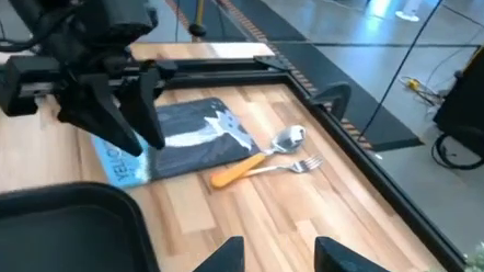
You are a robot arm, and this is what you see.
Measure the sideways offset of the spoon seen at column 288, row 140 from the jaws. Round it. Say it as you would aloud.
Answer: Right: five centimetres.
The orange handle seen at column 227, row 176 is how far from the camera? Round it. Say it as you would aloud.
Answer: Forty-seven centimetres.
Does the fork seen at column 302, row 166 appear on the right-hand side relative to the gripper? True or false?
Answer: True.
Gripper needs to go left or right to reach the orange handle seen at column 227, row 176?
Answer: Left.
The fork seen at column 302, row 166: how far in front of the fingers, along the direction the hand points? Round it. Say it as you would aloud.
Answer: Forty centimetres.
